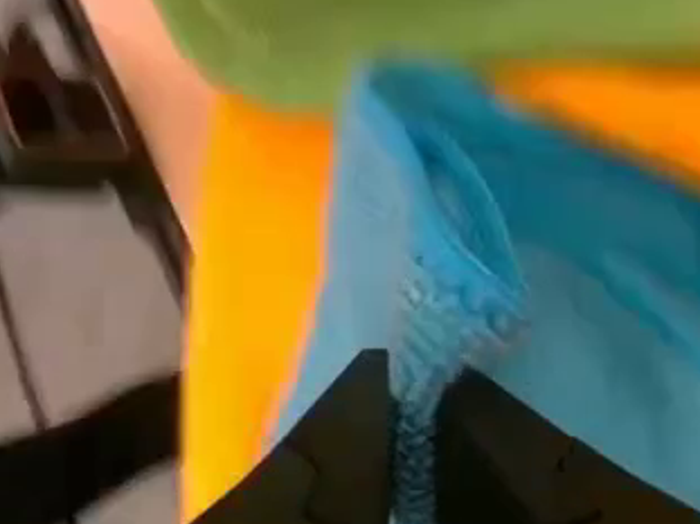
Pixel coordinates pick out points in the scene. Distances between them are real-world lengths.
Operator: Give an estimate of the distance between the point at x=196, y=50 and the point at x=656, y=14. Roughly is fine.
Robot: Around 13 cm.
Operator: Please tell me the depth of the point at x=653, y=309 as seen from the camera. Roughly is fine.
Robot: Around 13 cm.
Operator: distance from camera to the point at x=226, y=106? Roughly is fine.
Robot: Around 24 cm.
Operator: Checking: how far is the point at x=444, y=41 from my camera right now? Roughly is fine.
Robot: Around 16 cm.
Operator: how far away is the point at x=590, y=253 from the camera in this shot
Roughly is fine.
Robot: Around 14 cm.
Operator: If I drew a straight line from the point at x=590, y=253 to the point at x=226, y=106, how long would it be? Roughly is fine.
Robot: Around 14 cm.
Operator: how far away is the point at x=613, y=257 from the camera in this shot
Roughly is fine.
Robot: Around 14 cm.
